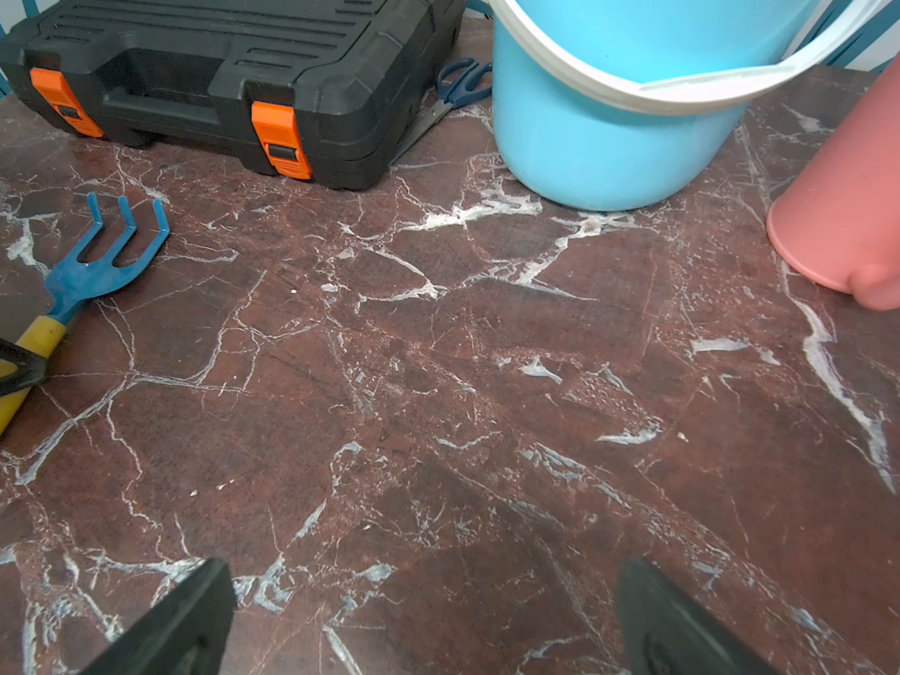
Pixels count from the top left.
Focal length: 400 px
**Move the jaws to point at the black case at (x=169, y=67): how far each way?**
left 22.3 centimeters and up 13.8 centimeters

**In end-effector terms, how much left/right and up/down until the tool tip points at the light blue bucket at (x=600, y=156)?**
right 11.3 centimeters and up 7.7 centimeters

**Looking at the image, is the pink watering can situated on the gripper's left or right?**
right

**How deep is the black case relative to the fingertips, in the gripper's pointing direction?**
about 34.7 centimeters

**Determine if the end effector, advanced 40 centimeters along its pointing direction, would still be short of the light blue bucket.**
no

